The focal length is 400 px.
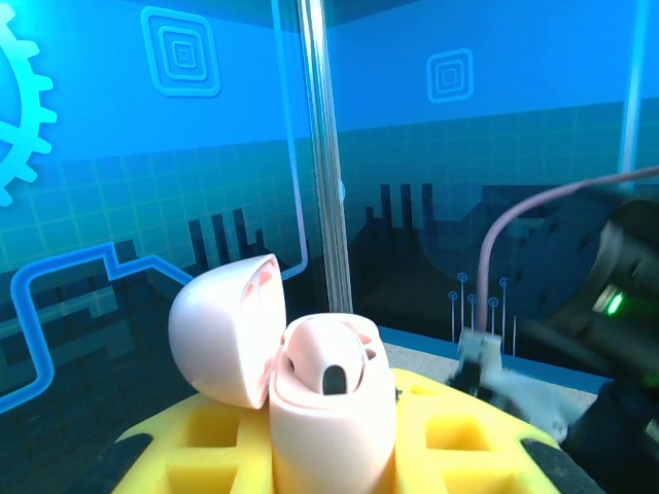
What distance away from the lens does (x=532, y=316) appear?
0.537ft

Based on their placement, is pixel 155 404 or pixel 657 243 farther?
pixel 155 404

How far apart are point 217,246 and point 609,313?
0.582m

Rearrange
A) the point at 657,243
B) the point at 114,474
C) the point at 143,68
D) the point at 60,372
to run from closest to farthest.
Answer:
the point at 114,474 → the point at 657,243 → the point at 60,372 → the point at 143,68

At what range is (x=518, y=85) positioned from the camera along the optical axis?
588mm

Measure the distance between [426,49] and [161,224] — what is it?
0.503 m

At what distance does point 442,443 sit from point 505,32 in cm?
66.3

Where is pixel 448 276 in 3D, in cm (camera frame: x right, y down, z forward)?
(22.0, 5.5, 74.1)

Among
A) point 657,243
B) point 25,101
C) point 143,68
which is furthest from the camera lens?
point 143,68

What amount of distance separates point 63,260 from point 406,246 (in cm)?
55.8

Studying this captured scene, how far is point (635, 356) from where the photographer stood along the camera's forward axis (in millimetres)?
147

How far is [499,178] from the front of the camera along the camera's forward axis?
64.0 cm

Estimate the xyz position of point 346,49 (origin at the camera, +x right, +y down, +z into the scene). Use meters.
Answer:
(0.032, -0.365, 0.741)

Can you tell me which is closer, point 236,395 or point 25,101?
point 236,395

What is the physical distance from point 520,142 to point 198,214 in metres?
0.506

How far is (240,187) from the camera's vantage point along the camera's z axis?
679mm

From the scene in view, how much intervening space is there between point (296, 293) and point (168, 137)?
0.379m

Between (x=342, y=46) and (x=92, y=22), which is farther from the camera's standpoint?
(x=342, y=46)

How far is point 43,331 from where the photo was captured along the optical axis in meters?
0.466

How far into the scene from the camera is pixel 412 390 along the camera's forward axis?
0.250 feet

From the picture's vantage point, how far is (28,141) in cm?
44.2

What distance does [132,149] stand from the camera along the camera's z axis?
534 millimetres

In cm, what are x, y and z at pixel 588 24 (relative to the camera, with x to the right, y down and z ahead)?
(34.0, -29.1, 52.0)
